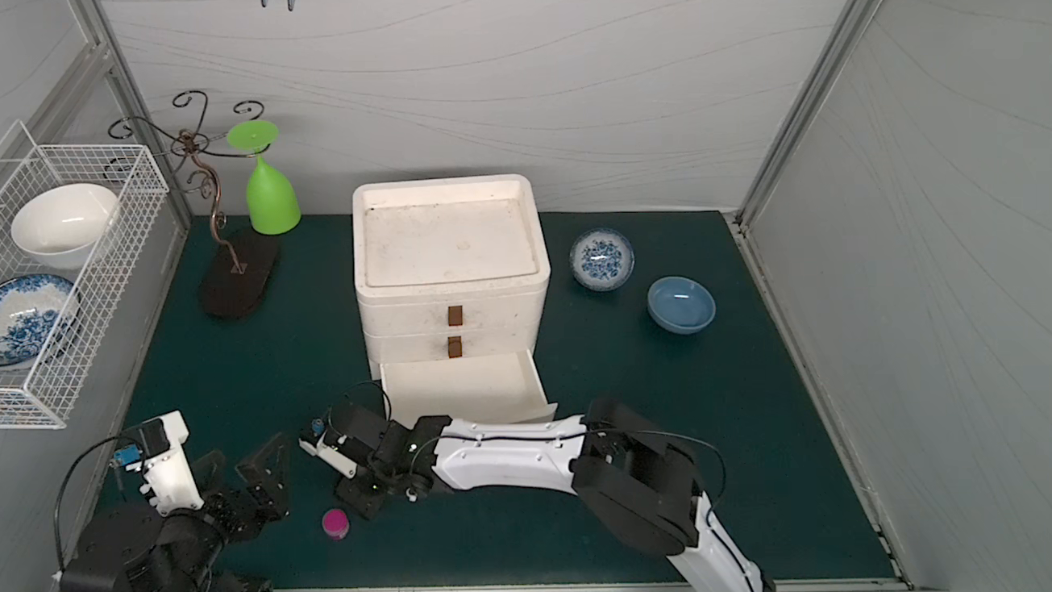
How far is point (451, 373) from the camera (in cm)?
99.0
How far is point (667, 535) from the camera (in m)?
0.504
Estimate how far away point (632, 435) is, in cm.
53.9
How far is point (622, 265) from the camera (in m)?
1.121
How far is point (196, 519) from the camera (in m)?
0.536
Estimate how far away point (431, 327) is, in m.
0.857
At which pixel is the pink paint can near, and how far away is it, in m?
(335, 523), 0.819 m
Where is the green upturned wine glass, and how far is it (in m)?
(272, 206), 0.945 m
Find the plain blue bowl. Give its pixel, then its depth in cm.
(684, 305), 107.6 cm
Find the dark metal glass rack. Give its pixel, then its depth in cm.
(229, 288), 110.1 cm
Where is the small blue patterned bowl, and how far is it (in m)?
(603, 260), 1.140 m
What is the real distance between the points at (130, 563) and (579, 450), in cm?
36.6
